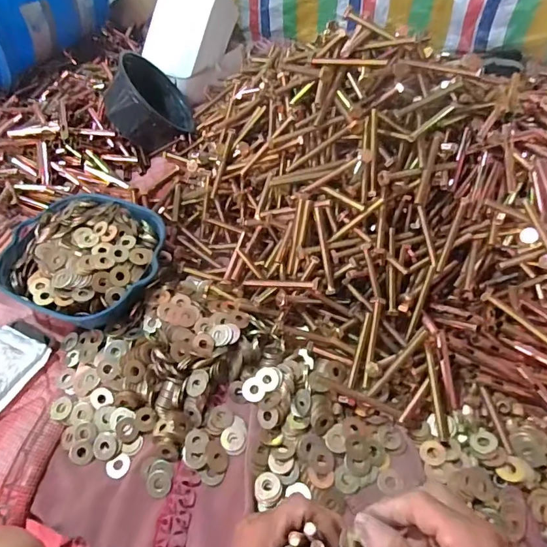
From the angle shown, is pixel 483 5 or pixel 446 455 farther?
pixel 483 5

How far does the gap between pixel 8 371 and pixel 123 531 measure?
21.6 cm

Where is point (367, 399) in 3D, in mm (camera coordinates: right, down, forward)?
(96, 129, 486)

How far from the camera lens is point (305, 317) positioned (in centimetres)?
54.4

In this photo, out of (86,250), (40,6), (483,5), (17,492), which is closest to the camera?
(17,492)

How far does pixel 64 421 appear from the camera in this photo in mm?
491

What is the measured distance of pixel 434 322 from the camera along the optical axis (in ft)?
1.772

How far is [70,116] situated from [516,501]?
79.6 cm

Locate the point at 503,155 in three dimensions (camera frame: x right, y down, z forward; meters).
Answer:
(0.284, -0.148, 0.573)

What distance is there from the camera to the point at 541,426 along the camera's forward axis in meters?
0.476

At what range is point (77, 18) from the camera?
2.656 ft

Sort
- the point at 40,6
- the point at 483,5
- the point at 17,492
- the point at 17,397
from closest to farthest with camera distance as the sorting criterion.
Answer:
the point at 17,492
the point at 17,397
the point at 40,6
the point at 483,5

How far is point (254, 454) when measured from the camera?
0.468 m

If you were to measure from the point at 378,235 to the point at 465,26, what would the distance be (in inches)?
24.44

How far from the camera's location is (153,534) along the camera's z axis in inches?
17.23

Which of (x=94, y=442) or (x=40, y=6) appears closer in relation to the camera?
(x=94, y=442)

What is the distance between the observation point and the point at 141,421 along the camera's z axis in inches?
19.31

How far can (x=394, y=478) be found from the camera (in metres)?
0.460

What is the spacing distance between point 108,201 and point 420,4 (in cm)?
73.6

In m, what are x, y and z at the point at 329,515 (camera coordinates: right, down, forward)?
(0.043, 0.189, 0.372)

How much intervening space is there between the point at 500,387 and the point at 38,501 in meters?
0.485

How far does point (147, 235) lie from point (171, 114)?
335 millimetres
